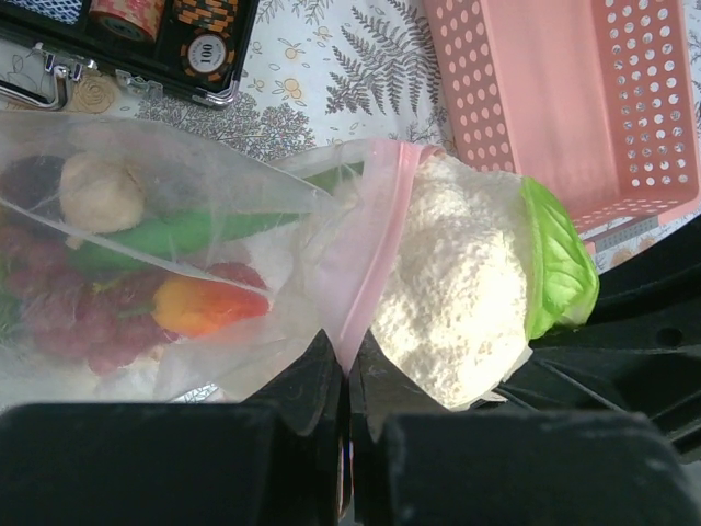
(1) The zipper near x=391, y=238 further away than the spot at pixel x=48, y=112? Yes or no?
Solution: no
